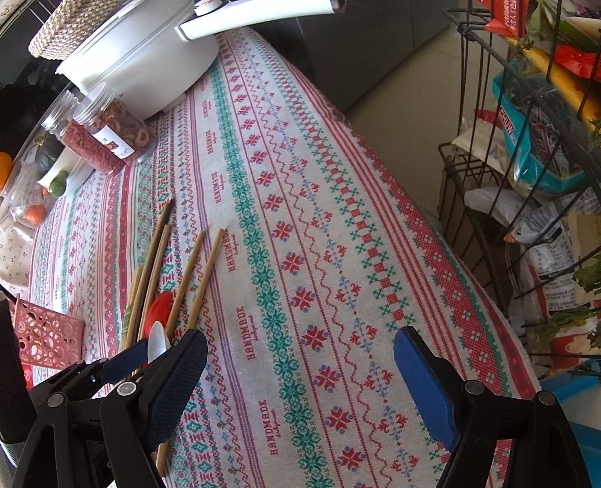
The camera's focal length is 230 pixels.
measured depth of the point at <241, 183> ... 248mm
the point at <399, 311> / the point at <413, 452> distance ... 96mm
the point at <289, 244> depth from viewpoint ... 210mm
